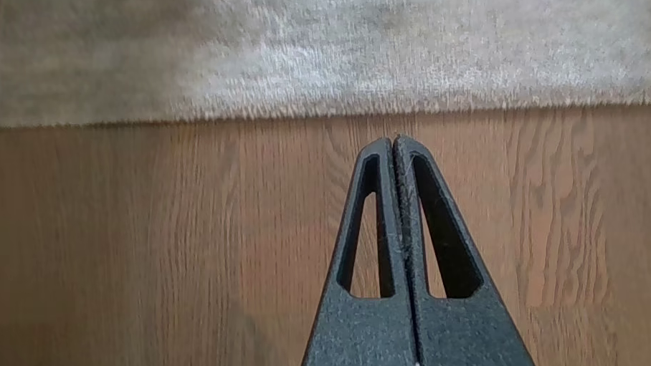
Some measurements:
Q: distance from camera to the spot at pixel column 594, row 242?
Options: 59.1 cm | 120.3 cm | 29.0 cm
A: 59.1 cm
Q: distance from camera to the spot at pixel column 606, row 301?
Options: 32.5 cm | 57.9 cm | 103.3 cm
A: 57.9 cm
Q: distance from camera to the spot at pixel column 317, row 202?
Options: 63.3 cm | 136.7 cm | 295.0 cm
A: 63.3 cm
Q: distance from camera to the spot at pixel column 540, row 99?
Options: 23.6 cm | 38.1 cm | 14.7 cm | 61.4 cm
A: 61.4 cm
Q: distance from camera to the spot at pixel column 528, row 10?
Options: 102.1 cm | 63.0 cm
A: 63.0 cm
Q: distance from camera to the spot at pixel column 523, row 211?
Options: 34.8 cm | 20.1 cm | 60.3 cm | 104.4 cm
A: 60.3 cm
